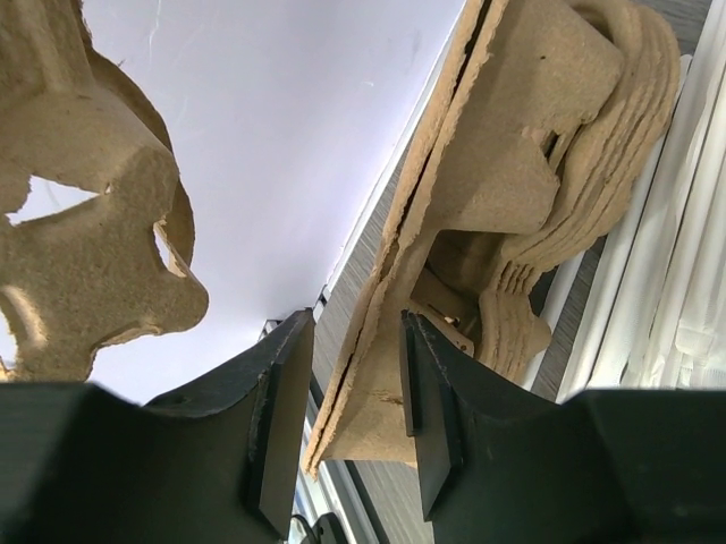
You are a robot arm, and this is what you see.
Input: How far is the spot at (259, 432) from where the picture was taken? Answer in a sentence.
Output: The camera is 3.1in from the spot at (259, 432).
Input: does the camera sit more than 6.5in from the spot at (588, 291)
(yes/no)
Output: yes
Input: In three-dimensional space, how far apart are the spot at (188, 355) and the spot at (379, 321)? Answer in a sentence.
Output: I'd say 16.1in.
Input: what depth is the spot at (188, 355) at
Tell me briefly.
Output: Estimated at 19.6in.
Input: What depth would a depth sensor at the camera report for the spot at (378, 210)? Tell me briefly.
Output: Roughly 13.9in from the viewpoint.
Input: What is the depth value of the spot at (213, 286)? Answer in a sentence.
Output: Its depth is about 17.8in.
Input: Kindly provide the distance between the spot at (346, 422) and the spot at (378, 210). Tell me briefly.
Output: Roughly 8.7in in a straight line.
